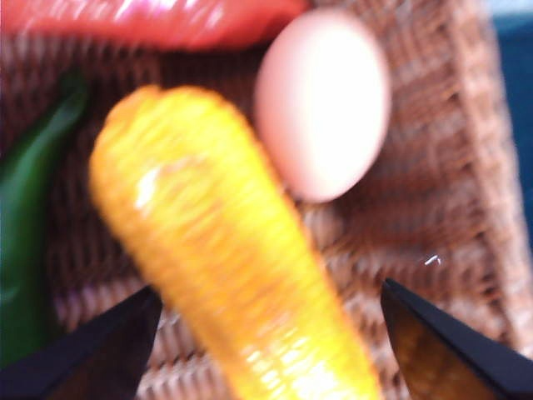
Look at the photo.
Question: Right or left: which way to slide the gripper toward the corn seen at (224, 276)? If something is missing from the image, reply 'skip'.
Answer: Left

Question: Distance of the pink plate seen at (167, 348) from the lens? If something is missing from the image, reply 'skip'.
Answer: skip

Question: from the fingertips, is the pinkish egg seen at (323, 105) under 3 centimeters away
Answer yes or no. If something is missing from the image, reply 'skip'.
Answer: No

